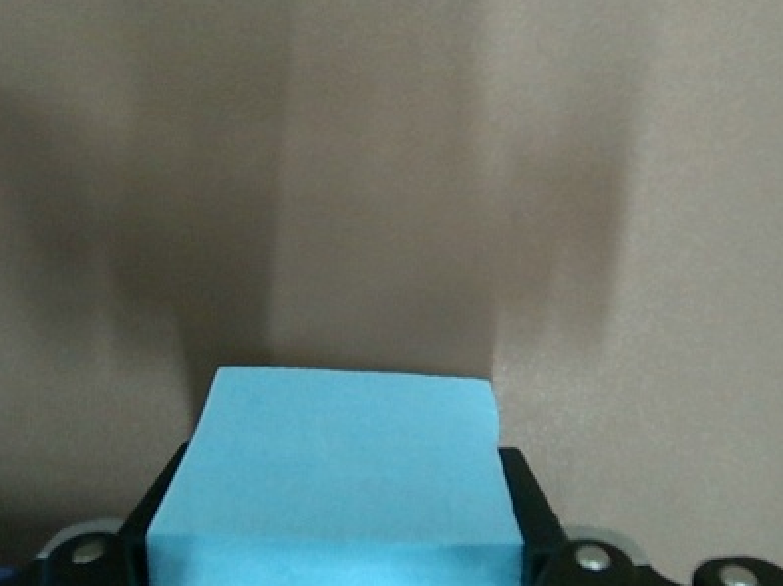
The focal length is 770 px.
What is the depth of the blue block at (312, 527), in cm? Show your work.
Actual size ≈ 5.6 cm
Edges: (152, 527), (515, 527)
Size in the image = 515 - 152 = 363 px
Depth = focal length * actual size / size in the image = 770 * 5.6 / 363 = 11.9 cm
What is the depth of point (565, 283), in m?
0.167
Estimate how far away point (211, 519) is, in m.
0.118
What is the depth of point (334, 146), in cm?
16.1
